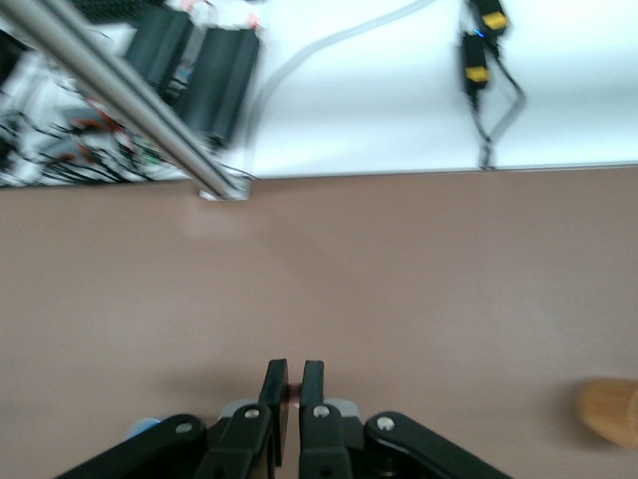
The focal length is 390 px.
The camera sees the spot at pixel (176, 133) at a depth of 0.507 meters.
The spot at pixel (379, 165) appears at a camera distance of 0.664 meters.
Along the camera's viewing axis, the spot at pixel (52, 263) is 0.735 meters out.
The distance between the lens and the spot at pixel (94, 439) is 0.621 meters.
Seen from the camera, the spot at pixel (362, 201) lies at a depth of 0.653 meters.
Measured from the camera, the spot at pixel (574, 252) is 0.569 meters away.
